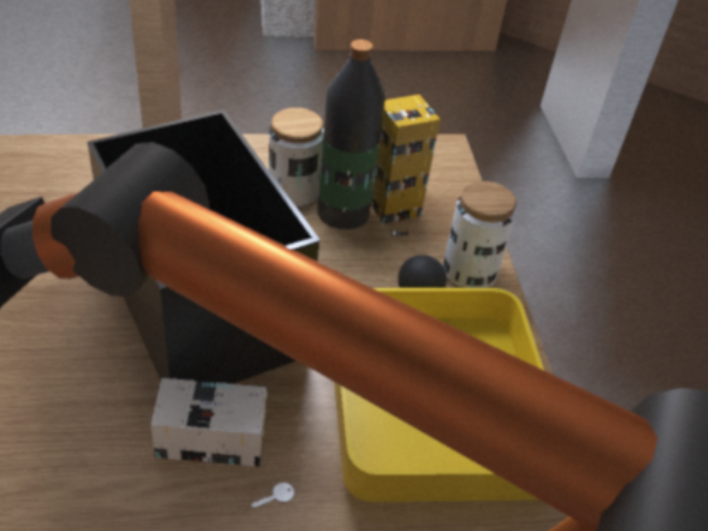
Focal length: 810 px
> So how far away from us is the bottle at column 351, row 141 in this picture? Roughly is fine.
1191 mm
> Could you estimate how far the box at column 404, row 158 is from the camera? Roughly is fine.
1246 mm
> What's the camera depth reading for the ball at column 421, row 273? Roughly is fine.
1164 mm
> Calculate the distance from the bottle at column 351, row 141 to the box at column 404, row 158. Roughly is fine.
101 mm
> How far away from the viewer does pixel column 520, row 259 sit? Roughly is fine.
2431 mm
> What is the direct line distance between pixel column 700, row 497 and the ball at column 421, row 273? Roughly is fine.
788 mm
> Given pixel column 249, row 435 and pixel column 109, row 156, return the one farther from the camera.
pixel column 109, row 156
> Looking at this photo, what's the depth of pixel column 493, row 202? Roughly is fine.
1155 mm
